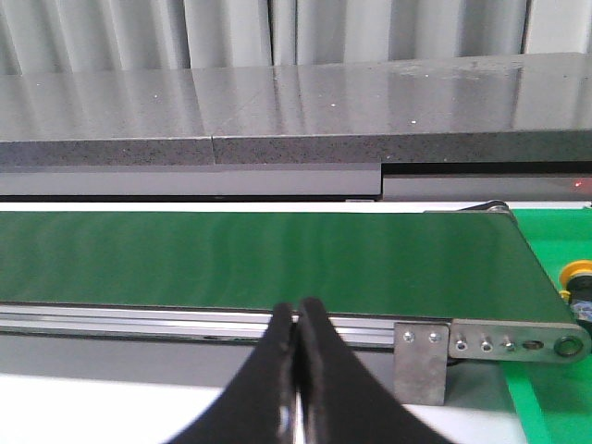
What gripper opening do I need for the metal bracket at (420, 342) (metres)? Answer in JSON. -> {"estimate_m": 0.033}
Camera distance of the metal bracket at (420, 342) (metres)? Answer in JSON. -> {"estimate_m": 0.294}
